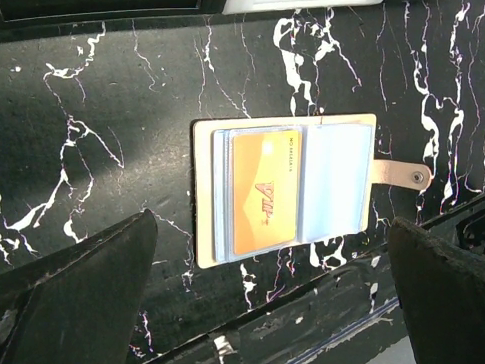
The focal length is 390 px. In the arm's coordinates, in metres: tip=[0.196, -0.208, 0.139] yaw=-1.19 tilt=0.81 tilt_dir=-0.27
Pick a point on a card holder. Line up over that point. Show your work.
Card holder: at (207, 191)
Where the gripper would land: (168, 160)
Gap right in the picture ≈ 0.022 m
Gap up in the picture ≈ -0.022 m
Picture right, in the arm's axes = (cos(yaw), sin(yaw)) = (cos(-1.19), sin(-1.19)) = (0.372, -0.928)
Picture up, in the arm's axes = (-sin(yaw), cos(yaw)) = (0.928, 0.372)
Move = gap right × picture right + gap up × picture up = 0.022 × (0.372, -0.928) + (-0.022) × (0.928, 0.372) = (-0.012, -0.029) m
New position = tip + move = (0.196, -0.208) + (-0.012, -0.029) = (0.184, -0.237) m
Distance to move = √((-0.012)² + (-0.029)²) = 0.031 m
Lined up before moving (within 0.02 m)? 0.031 ≥ 0.02, so no
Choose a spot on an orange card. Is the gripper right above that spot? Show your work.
Orange card: at (265, 191)
Where the gripper would land: (168, 160)
Gap right in the picture ≈ 0.064 m
Gap up in the picture ≈ -0.028 m
Picture right, in the arm's axes = (cos(yaw), sin(yaw)) = (cos(-1.19), sin(-1.19)) = (0.372, -0.928)
Picture up, in the arm's axes = (-sin(yaw), cos(yaw)) = (0.928, 0.372)
Move = gap right × picture right + gap up × picture up = 0.064 × (0.372, -0.928) + (-0.028) × (0.928, 0.372) = (-0.002, -0.070) m
New position = tip + move = (0.196, -0.208) + (-0.002, -0.070) = (0.194, -0.278) m
Distance to move = √((-0.002)² + (-0.070)²) = 0.070 m
Lined up (within 0.02 m)? 0.070 ≥ 0.02, so no
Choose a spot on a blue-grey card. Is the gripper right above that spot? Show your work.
Blue-grey card: at (335, 179)
Where the gripper would land: (168, 160)
Gap right in the picture ≈ 0.129 m
Gap up in the picture ≈ -0.028 m
Picture right, in the arm's axes = (cos(yaw), sin(yaw)) = (cos(-1.19), sin(-1.19)) = (0.372, -0.928)
Picture up, in the arm's axes = (-sin(yaw), cos(yaw)) = (0.928, 0.372)
Move = gap right × picture right + gap up × picture up = 0.129 × (0.372, -0.928) + (-0.028) × (0.928, 0.372) = (0.022, -0.130) m
New position = tip + move = (0.196, -0.208) + (0.022, -0.130) = (0.218, -0.338) m
Distance to move = √(0.022² + (-0.130)²) = 0.132 m
Lined up (within 0.02 m)? 0.132 ≥ 0.02, so no
